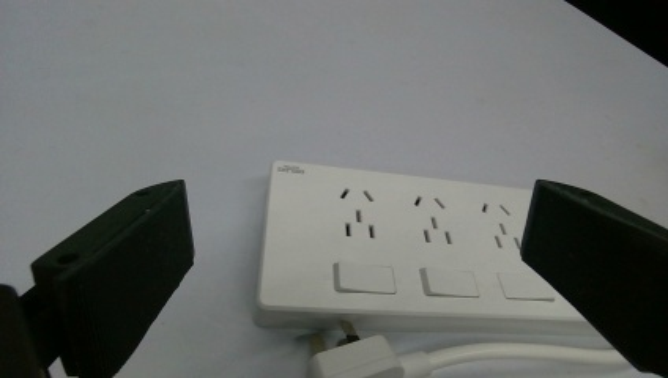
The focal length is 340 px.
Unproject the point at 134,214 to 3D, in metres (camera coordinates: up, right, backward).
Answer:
(-0.005, -0.041, -0.071)

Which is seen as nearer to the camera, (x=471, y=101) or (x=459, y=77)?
(x=471, y=101)

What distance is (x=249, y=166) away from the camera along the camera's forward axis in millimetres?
226

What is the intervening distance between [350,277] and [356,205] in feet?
0.146

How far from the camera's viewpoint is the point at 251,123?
0.817ft

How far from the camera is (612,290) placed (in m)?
0.071

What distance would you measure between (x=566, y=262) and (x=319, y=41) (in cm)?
31.2

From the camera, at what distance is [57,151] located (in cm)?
20.3

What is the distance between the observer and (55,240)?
17.2 centimetres

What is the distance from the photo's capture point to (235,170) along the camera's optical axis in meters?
0.221

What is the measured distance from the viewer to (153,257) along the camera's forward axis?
73 millimetres

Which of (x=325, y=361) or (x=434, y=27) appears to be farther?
(x=434, y=27)

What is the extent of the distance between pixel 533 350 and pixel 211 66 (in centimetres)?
29.1

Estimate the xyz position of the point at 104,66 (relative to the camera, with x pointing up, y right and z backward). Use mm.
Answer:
(93, -174, -257)

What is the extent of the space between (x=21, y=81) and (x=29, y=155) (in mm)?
72

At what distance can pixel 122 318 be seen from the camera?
6.4cm

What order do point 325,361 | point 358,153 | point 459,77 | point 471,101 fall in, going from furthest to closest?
point 459,77 > point 471,101 > point 358,153 > point 325,361

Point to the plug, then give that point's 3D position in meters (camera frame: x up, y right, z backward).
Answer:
[350, 358], at (-0.066, 0.006, -0.134)
